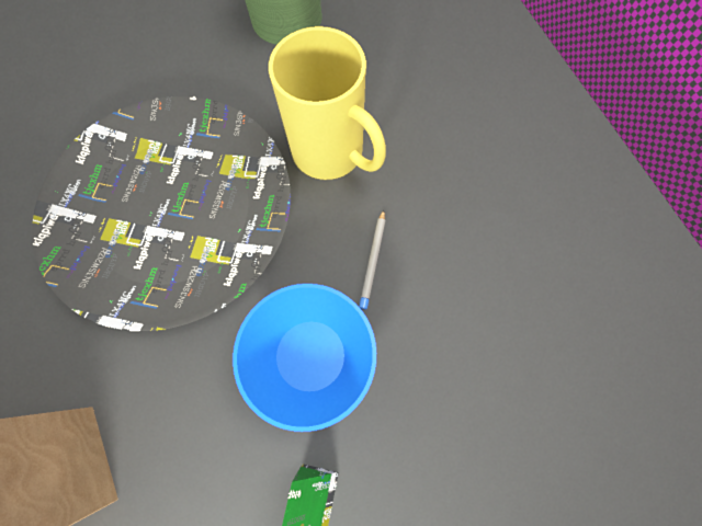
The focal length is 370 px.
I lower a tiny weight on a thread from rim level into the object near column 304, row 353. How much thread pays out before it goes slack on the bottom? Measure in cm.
3.8 cm
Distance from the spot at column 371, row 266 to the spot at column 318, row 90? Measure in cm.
17.7 cm
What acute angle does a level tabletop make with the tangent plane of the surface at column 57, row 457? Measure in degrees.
90 deg
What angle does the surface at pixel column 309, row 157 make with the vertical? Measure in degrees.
0 deg
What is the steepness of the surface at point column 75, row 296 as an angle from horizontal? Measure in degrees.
22 deg
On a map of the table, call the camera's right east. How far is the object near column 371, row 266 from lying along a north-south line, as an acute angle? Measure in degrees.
14 deg
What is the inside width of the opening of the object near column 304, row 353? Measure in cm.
10.5 cm
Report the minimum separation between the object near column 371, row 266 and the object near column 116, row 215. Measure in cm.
8.3 cm
